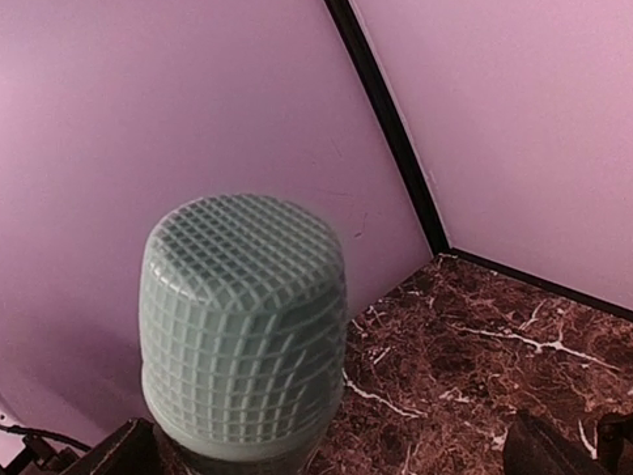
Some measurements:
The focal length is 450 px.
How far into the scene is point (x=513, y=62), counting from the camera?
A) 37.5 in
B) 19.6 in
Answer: B
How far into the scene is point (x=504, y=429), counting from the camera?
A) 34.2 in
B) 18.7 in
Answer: B
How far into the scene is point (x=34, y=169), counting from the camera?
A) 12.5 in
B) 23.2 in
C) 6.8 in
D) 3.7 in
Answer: B
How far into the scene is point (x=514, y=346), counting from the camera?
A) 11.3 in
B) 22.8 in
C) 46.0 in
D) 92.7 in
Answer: B
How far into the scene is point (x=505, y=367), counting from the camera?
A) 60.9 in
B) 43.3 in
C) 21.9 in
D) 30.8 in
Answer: C
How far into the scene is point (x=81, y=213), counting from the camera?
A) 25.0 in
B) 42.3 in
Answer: A
